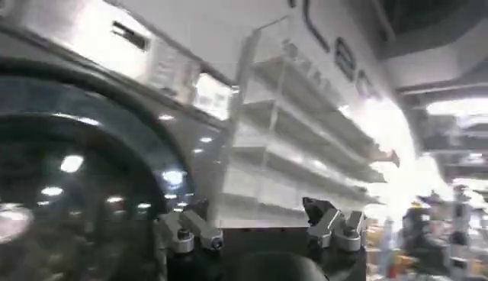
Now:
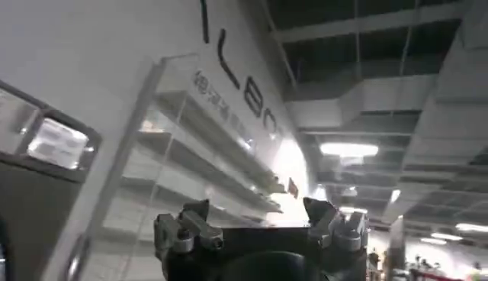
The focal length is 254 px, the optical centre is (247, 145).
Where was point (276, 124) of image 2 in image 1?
[371, 86]
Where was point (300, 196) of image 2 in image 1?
[402, 165]
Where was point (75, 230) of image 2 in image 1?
hidden
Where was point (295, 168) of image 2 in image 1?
[396, 134]
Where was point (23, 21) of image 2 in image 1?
[146, 17]
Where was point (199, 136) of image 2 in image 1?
[295, 105]
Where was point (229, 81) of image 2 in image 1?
[318, 45]
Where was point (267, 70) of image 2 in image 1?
[357, 27]
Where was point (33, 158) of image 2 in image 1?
[196, 108]
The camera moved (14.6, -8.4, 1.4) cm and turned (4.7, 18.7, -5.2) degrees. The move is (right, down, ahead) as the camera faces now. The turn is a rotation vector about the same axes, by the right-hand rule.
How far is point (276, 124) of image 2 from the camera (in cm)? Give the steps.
In image 1: (371, 86)
Lens distortion: small
Without the rotation = (371, 86) rotated by (-4.7, -18.7, 5.2) degrees = (282, 119)
Shift in x = 282 - 276 = 6 px, too small to triangulate
Depth by eye ≈ 470.8 cm
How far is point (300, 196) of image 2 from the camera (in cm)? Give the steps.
In image 1: (402, 165)
Lens distortion: small
Without the rotation = (402, 165) rotated by (-4.7, -18.7, 5.2) degrees = (302, 191)
Shift in y = 191 - 196 = -5 px, too small to triangulate
Depth by eye ≈ 658.6 cm
